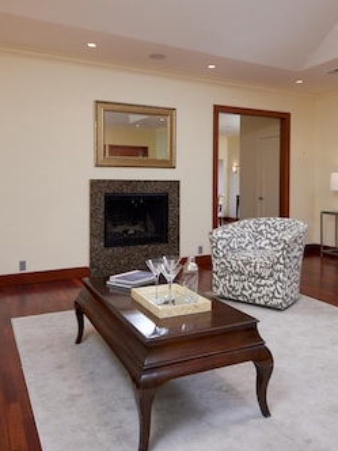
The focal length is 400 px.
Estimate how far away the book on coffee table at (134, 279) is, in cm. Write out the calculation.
Edge pixels: (106, 284), (154, 275)
Physical size ≈ 32.8 cm
Size in the image = √((154 − 106)² + (284 − 275)²) = 49 px
Distance from the camera = focal length × physical size ÷ size in the image = 400 × 32.8 ÷ 49 = 267.8 cm
